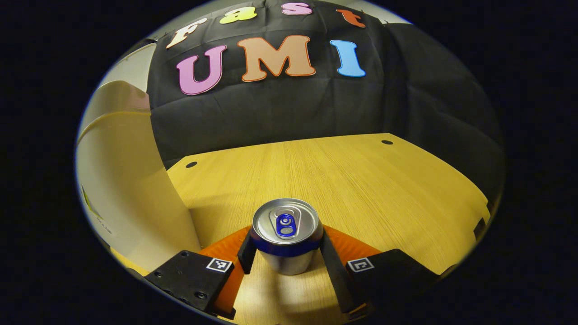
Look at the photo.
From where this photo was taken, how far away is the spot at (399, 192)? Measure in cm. 22.8 cm
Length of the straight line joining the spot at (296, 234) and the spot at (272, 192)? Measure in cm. 19.1 cm
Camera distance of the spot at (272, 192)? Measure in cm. 28.5 cm
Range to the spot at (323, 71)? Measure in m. 0.518 m
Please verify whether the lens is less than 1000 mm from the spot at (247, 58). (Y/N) Y
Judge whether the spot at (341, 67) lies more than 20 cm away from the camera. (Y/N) Y
